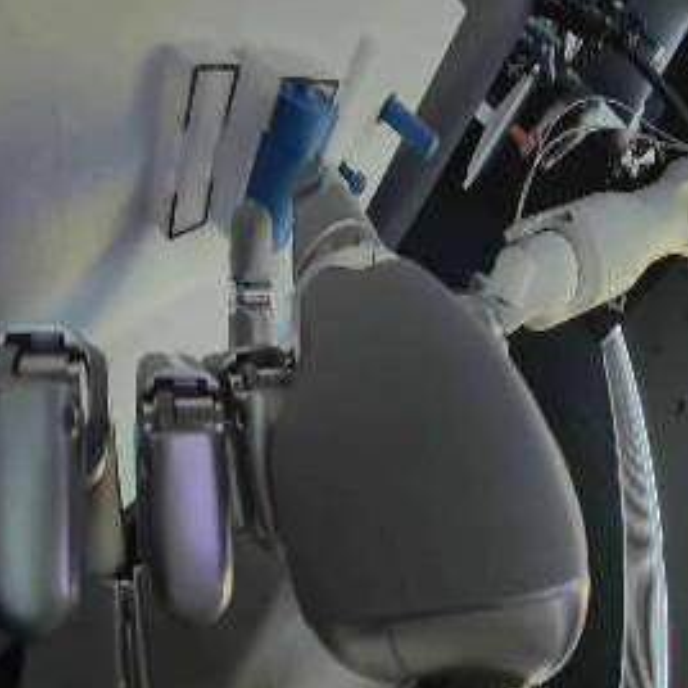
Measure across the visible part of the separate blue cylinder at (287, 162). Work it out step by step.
Real size ≈ 1.9 cm
Edge pixels: (257, 150), (305, 169)
Apparent size = sqrt((305 - 257)^2 + (169 - 150)^2) = 52 px
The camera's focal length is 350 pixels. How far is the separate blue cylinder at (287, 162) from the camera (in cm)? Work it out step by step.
Depth = focal length * real size / apparent size = 350 * 1.9 / 52 = 12.8 cm
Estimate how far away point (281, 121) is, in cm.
11.9
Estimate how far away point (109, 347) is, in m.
0.14
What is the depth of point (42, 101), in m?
0.07
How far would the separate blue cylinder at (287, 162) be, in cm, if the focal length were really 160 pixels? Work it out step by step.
Depth = focal length * real size / apparent size = 160 * 1.9 / 52 = 5.8 cm
